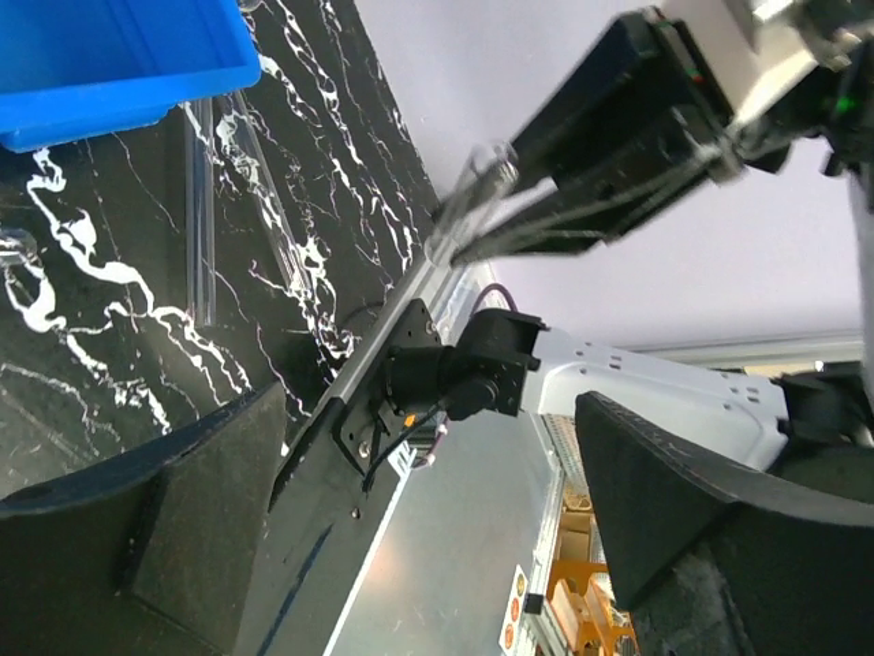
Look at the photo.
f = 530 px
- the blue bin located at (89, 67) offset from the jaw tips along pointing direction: 9 in
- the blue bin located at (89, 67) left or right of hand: left
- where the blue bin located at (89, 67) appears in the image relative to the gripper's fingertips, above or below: above
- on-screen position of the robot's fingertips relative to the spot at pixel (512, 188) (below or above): below
